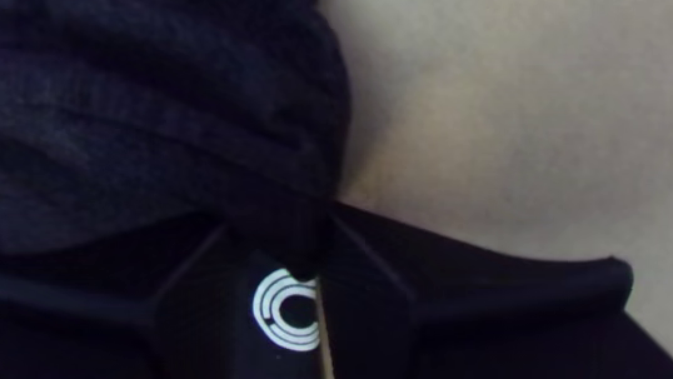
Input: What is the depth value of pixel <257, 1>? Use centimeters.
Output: Approx. 9.3 centimeters
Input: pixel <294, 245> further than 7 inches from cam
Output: No
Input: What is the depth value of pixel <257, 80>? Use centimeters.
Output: Approx. 9.0 centimeters
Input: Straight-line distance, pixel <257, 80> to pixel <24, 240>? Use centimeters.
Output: Approx. 11.9 centimeters
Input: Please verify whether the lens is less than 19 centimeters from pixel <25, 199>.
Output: Yes
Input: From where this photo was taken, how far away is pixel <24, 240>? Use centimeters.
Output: Approx. 13.3 centimeters
